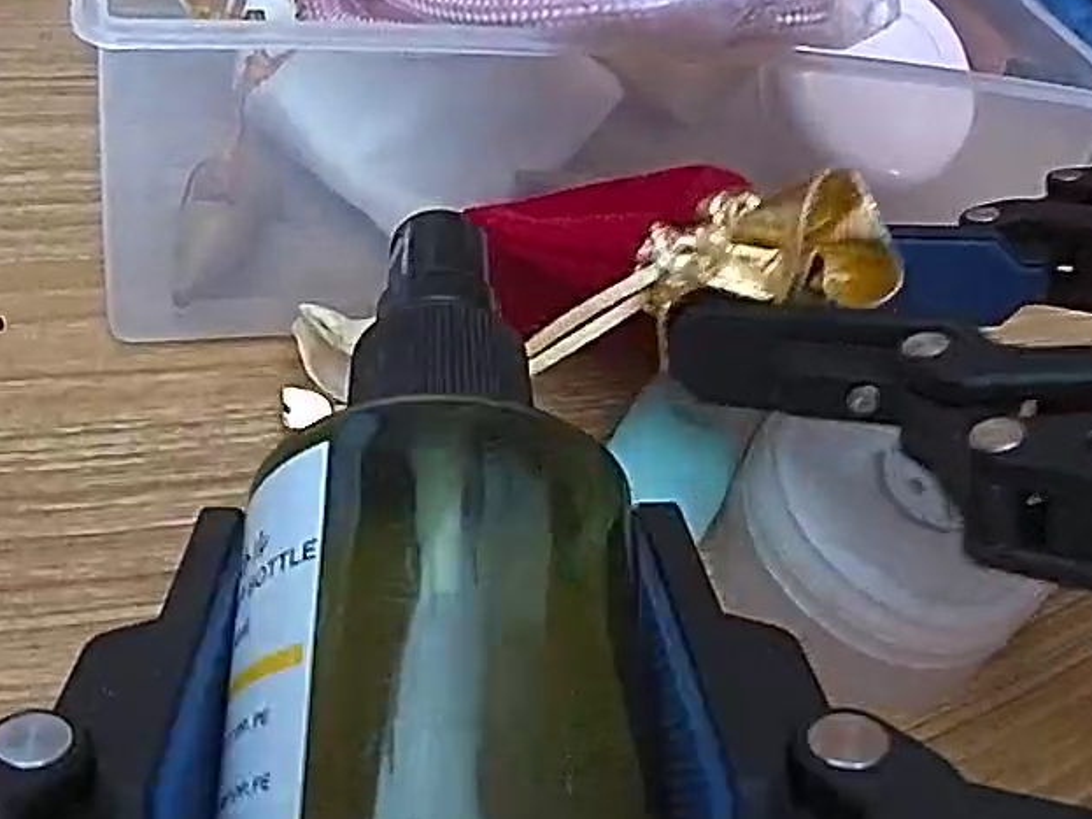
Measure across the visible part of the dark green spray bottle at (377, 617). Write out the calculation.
True span ≈ 3.7 cm
Edges: (233, 632), (634, 592)
Span in the image = √((634 − 233)² + (632 − 592)²) = 403 px
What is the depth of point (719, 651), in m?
0.088
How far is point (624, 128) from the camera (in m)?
0.202
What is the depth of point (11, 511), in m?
0.174
